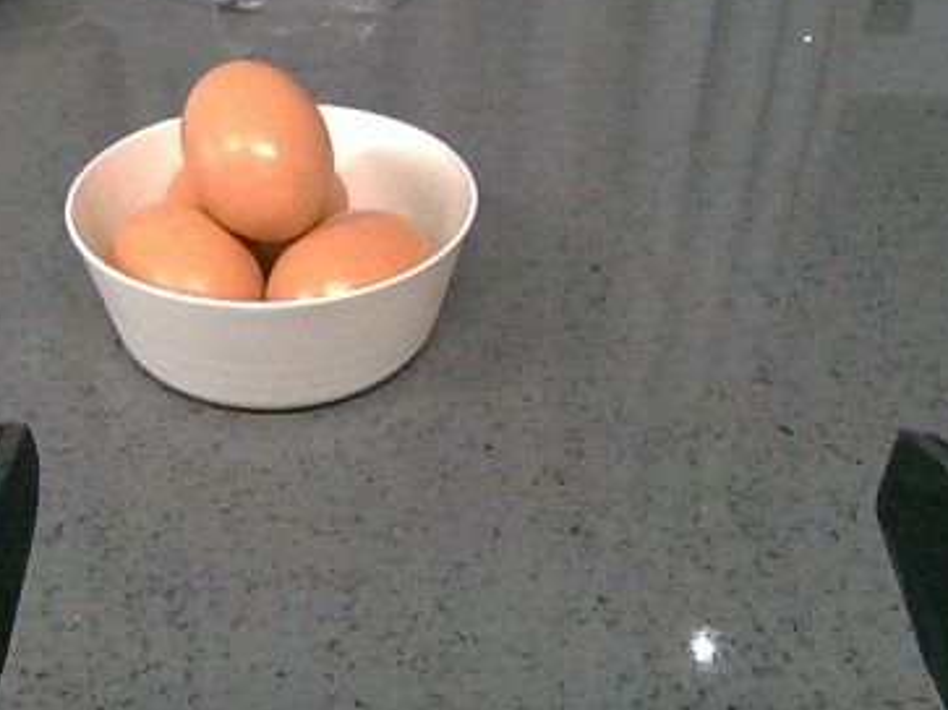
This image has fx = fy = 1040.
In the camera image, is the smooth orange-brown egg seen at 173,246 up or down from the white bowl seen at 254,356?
up

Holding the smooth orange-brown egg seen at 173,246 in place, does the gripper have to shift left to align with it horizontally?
yes

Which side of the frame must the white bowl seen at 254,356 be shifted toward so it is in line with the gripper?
right

